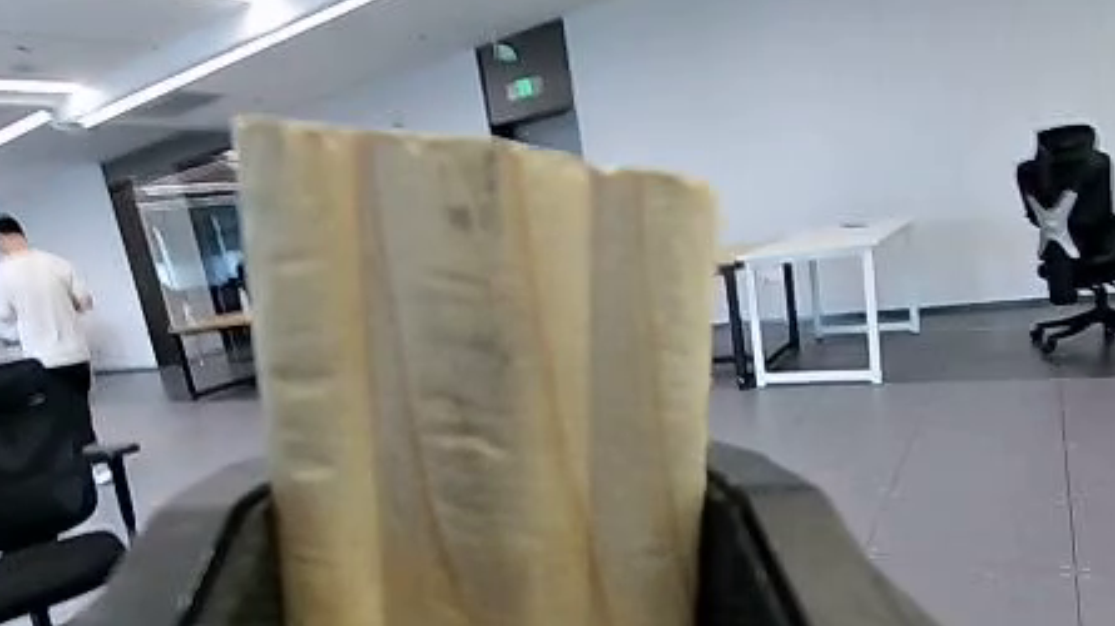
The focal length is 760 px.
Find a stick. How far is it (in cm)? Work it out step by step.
Position in the image: (482, 311)
Edges: (281, 515), (697, 515)
Size in pixels = 697 − 281 = 416 px
Actual size ≈ 4.1 cm
Depth = focal length × actual size ÷ size in pixels = 760 × 4.1 ÷ 416 = 7.5 cm
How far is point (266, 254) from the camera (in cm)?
6.9
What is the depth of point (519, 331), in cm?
6.9
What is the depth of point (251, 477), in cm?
7.9
